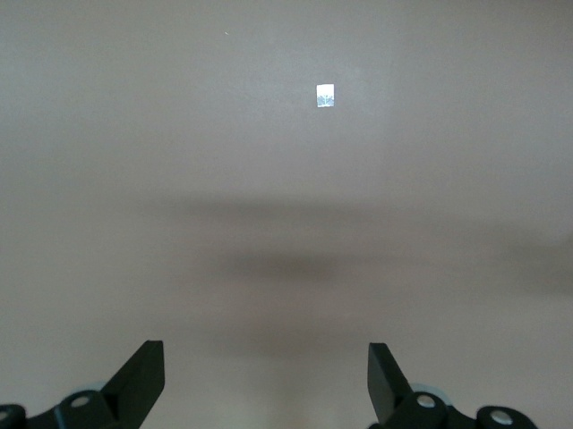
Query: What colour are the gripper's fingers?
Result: Black
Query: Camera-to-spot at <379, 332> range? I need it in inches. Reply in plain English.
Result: The depth is 23.0 inches.
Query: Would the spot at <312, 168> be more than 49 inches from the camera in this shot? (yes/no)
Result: no
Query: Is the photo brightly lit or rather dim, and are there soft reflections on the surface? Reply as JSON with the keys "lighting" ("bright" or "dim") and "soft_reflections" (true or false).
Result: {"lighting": "dim", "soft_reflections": true}
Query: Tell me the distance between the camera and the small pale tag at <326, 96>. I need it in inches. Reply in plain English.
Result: I'd estimate 19.7 inches.
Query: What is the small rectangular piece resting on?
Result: A plain greyish, shiny surface
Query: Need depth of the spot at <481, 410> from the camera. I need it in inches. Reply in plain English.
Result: Maybe 4.0 inches.
